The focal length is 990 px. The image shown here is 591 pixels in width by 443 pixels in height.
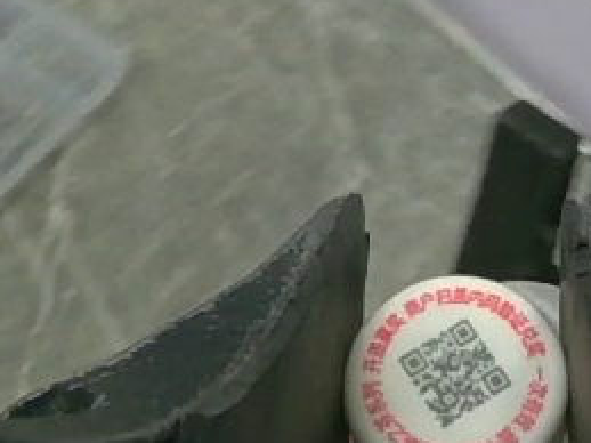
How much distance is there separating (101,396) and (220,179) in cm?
64.4

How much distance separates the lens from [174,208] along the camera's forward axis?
0.702m

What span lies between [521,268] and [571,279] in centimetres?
10.9

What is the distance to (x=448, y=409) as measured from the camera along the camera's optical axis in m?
0.122

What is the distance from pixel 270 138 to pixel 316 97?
2.27 inches

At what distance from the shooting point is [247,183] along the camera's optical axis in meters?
0.729

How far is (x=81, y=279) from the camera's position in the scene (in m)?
0.660

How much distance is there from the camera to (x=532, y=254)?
0.226 m

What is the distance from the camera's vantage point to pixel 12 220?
668 millimetres

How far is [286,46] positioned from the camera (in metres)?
0.803

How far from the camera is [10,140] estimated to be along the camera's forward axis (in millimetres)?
683

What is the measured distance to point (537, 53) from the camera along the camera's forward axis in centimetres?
88.1

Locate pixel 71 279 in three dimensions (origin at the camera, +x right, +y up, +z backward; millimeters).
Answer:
(-133, -34, -658)

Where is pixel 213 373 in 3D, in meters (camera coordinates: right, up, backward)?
(-0.006, -0.012, -0.087)

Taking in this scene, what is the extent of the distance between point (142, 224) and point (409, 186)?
0.665 ft

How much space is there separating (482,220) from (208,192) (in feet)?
1.619

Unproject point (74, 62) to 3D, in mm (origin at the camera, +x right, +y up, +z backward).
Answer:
(-147, 110, -711)
